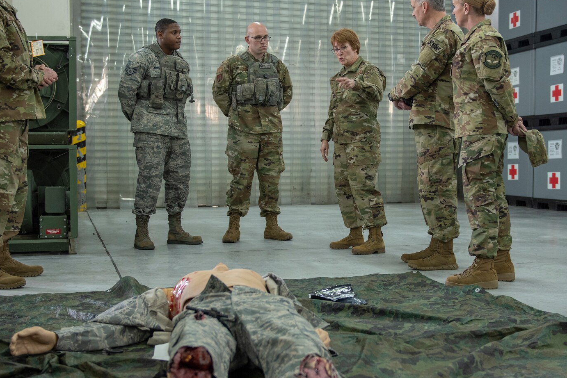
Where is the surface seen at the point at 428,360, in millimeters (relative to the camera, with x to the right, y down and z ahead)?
(500, 593, 2178)

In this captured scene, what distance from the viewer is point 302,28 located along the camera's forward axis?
370 inches

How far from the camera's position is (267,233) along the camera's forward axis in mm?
5561

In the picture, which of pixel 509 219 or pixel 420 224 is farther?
pixel 420 224

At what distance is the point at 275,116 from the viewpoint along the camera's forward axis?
5.45 m

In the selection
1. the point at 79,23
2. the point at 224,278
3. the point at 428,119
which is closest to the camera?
the point at 224,278

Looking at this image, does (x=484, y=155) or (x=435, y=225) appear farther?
(x=435, y=225)

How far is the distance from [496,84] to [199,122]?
6064 millimetres

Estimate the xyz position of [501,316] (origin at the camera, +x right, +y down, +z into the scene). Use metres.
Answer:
(0.96, 0.56, 2.79)

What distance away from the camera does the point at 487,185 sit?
3497 mm

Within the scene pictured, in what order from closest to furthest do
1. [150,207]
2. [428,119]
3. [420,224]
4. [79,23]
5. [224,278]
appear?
[224,278]
[428,119]
[150,207]
[420,224]
[79,23]

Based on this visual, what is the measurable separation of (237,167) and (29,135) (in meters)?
1.69

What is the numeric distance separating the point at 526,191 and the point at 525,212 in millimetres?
727

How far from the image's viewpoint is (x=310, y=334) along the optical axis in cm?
178

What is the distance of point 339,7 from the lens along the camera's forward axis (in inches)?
375

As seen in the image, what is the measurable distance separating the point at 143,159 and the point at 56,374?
321 centimetres

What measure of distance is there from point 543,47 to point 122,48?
566 centimetres

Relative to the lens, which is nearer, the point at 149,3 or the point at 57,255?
the point at 57,255

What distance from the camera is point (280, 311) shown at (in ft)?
6.24

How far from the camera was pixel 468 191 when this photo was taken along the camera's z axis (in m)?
3.55

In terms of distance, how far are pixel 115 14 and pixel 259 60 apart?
160 inches

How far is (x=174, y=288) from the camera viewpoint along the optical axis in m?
2.42

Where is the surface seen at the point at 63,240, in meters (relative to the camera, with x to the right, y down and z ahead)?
(-1.71, 0.40, 4.84)
